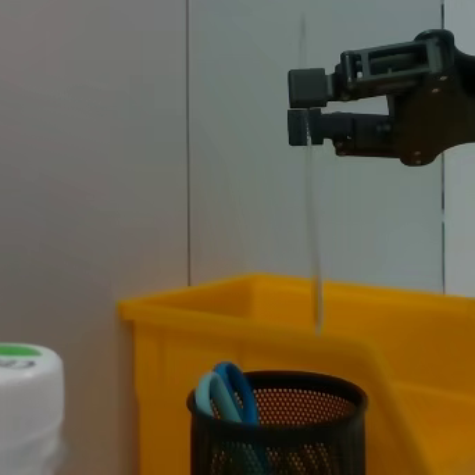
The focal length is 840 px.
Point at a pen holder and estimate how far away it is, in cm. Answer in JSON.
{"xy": [310, 429], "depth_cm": 35.1}
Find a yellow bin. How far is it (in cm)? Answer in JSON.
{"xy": [452, 409], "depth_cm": 53.0}
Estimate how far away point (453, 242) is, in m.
0.897
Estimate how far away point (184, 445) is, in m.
0.508
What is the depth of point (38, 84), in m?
0.478
